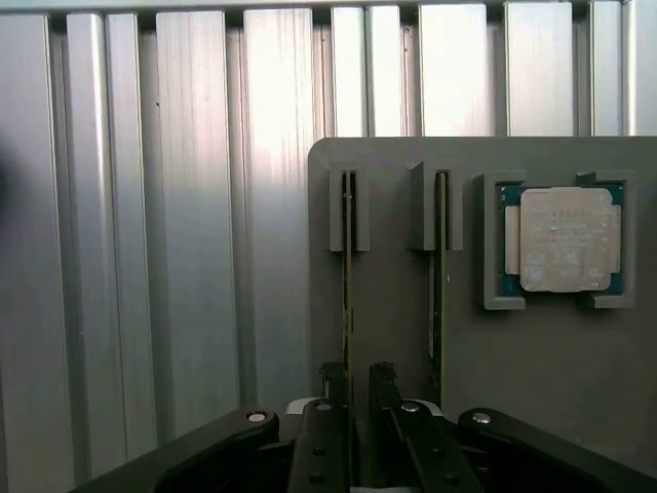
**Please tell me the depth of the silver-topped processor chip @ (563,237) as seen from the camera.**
0.166 m

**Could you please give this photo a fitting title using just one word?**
Hardware

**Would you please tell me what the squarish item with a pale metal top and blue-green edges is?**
It is a computer processor chip.

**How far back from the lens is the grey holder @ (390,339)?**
0.180 m

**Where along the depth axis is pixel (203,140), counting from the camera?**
0.185 m

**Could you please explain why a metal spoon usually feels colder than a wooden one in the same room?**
Metal conducts heat away from your hand faster than wood does, so it feels colder even at the same temperature.

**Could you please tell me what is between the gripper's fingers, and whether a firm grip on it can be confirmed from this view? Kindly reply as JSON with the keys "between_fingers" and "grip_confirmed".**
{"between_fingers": "a thin upright board seen edge-on", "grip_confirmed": false}

